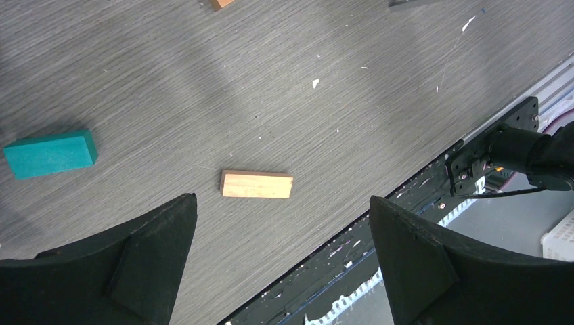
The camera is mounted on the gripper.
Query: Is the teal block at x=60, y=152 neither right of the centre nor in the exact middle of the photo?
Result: yes
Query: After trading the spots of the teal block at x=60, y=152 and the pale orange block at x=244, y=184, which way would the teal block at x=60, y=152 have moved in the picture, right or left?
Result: right
